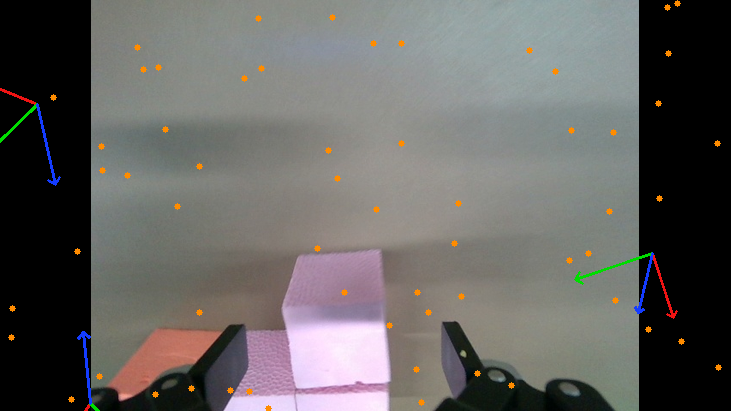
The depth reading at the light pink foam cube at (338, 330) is 19 centimeters.
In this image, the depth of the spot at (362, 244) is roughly 24 centimeters.
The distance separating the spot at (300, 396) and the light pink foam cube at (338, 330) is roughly 6 centimeters.
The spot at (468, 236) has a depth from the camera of 24 centimeters.
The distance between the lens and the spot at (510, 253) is 24 centimeters.
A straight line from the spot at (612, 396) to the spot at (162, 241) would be 40 centimeters long.
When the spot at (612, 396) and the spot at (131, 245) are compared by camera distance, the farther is the spot at (612, 396).
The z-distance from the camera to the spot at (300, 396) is 21 centimeters.
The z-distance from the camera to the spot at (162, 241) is 24 centimeters.
